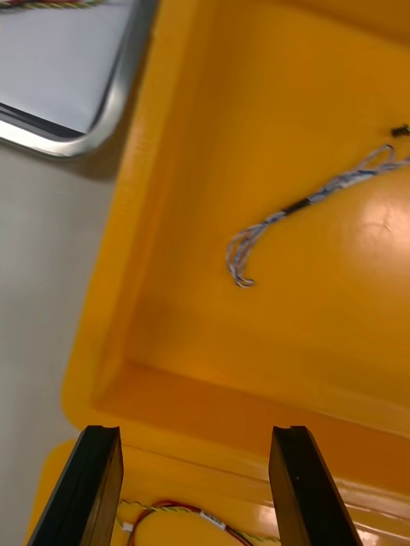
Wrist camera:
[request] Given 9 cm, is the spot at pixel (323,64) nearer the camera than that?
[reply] No.
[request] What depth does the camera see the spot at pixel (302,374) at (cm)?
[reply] 25.4
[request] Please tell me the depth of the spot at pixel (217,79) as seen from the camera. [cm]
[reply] 22.2
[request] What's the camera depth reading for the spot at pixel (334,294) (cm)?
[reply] 24.4
